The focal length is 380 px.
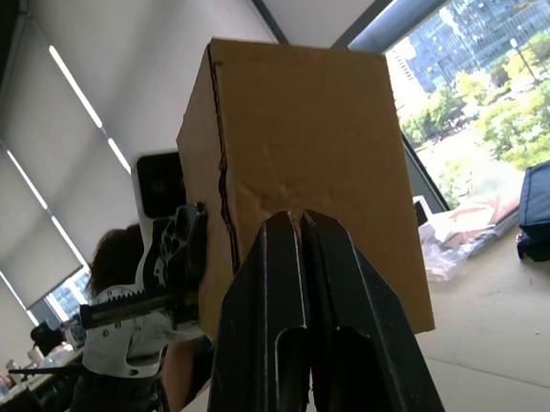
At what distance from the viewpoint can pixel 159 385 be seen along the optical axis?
0.299 meters

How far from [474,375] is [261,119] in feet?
1.216

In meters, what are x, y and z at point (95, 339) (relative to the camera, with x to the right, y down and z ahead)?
(-0.131, 0.097, 0.273)

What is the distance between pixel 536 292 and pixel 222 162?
43.4 centimetres

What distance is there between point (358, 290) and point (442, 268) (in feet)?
1.772

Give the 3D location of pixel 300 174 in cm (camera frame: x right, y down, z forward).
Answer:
(0.8, -1.0, 11.3)

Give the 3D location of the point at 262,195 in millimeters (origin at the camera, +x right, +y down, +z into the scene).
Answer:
(-4, -3, 109)

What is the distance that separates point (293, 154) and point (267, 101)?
0.018 meters

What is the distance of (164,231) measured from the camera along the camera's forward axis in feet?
0.702

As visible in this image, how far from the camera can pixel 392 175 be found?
0.125m

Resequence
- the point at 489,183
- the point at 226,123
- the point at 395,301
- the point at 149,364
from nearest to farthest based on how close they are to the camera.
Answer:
the point at 395,301, the point at 226,123, the point at 149,364, the point at 489,183

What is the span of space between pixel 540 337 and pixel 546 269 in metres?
0.109

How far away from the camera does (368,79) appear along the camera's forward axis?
125 mm

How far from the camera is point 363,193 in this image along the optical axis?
0.396ft

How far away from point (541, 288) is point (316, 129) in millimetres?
416

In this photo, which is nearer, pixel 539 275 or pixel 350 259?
pixel 350 259

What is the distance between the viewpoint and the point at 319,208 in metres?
0.114

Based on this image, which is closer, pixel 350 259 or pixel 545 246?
pixel 350 259

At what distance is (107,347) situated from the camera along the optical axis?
0.893 ft

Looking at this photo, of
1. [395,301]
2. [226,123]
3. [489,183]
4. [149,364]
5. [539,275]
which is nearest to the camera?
[395,301]

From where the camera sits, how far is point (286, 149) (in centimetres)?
11.3

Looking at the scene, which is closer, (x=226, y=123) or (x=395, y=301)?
(x=395, y=301)

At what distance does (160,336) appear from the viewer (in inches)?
10.99
